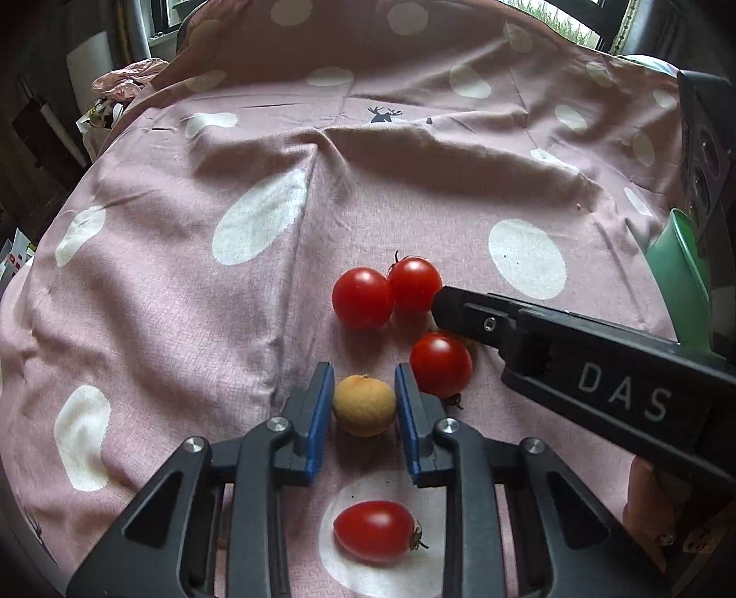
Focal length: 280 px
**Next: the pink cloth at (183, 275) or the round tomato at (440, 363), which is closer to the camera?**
round tomato

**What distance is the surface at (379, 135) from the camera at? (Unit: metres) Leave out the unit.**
0.179

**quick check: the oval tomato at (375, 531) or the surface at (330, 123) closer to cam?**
oval tomato at (375, 531)

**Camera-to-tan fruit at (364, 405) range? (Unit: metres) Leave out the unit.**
0.097

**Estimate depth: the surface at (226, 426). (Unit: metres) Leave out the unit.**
0.083

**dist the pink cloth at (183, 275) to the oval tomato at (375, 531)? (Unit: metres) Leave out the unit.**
0.152

